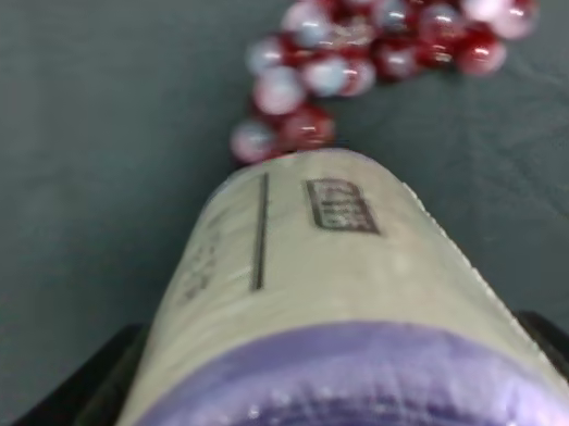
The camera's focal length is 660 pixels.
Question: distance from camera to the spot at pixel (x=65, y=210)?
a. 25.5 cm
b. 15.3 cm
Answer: a

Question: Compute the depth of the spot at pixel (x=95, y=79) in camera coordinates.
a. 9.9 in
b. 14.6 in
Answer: a

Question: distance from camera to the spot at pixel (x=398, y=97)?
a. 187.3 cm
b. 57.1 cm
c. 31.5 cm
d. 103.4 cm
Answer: c

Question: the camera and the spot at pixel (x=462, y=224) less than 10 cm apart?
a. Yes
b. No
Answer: b

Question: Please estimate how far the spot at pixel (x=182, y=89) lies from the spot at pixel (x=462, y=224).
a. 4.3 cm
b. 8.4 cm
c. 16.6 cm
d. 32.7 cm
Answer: c

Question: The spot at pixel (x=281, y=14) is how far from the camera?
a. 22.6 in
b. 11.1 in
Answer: b

